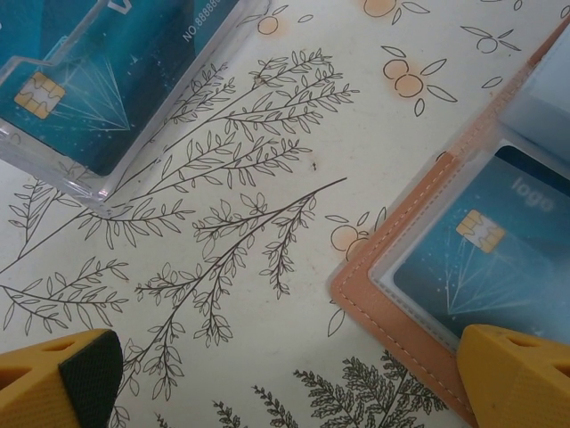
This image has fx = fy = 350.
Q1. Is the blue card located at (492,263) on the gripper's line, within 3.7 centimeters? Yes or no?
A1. no

